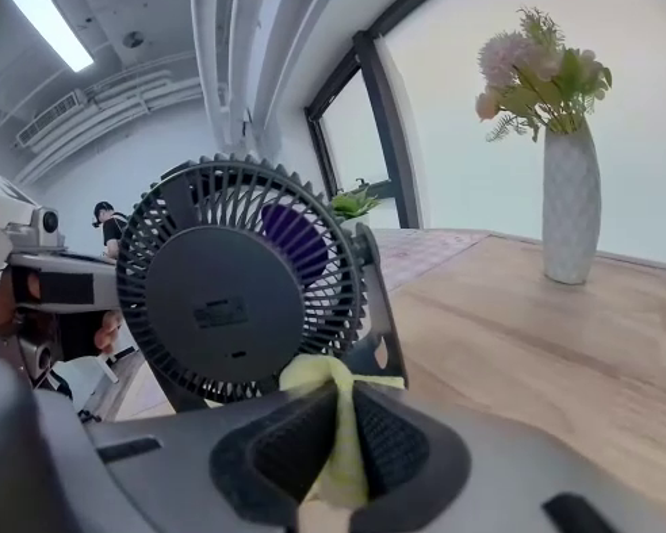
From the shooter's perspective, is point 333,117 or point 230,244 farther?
point 333,117

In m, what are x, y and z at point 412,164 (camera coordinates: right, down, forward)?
(0.413, -0.551, 0.990)

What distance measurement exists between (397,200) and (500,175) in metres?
0.54

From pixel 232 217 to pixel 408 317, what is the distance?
0.20m

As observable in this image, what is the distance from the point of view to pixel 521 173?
53.4 centimetres

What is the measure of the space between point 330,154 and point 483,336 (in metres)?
1.87

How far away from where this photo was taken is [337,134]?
1475 mm

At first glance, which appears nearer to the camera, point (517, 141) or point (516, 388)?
point (516, 388)

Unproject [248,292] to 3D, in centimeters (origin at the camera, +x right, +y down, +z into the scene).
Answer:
(-3.8, 1.1, 8.8)

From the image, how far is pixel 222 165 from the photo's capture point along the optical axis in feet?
0.27

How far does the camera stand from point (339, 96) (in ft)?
4.07

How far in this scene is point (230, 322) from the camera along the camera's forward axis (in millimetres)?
89

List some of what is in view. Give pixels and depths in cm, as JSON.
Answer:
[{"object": "fan", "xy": [241, 291], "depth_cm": 8.7}, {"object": "yellow cloth", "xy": [322, 380], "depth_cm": 10.7}]

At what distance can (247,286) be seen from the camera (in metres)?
0.09

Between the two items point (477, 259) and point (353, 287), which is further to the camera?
point (477, 259)

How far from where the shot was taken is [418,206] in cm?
105.5

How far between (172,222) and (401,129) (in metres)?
1.18

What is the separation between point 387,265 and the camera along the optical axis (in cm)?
38.8
